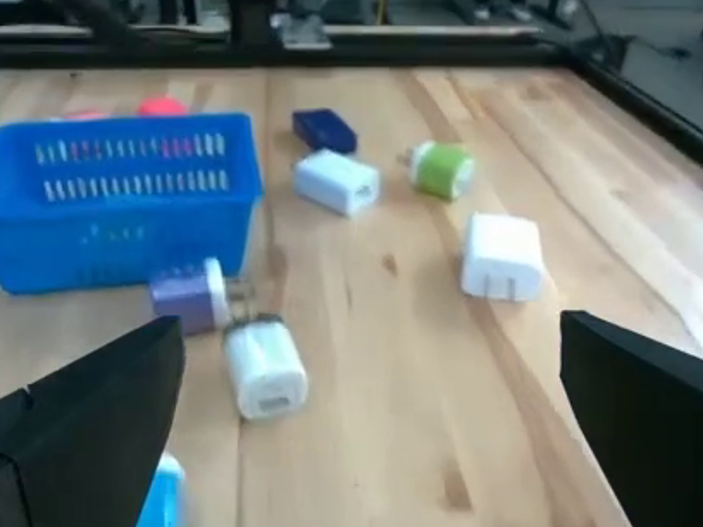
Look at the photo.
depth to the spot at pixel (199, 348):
27.5 cm
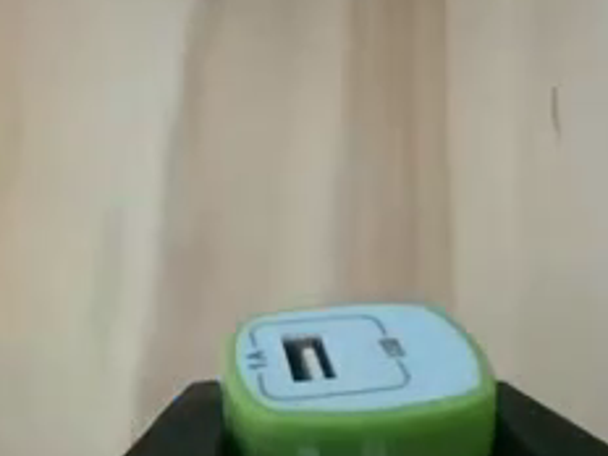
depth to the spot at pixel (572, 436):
8.8 cm
